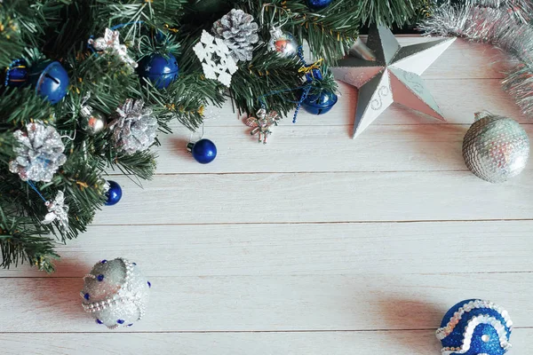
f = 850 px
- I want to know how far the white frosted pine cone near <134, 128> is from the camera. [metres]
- 0.736 m
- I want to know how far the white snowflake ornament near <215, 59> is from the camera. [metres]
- 0.780 m
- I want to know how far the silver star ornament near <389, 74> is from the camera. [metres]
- 0.832 m
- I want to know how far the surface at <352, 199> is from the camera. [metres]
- 0.811 m
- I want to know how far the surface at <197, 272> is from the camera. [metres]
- 0.784 m
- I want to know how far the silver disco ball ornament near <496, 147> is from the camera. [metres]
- 0.789 m
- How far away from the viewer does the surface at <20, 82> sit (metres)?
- 0.666 m
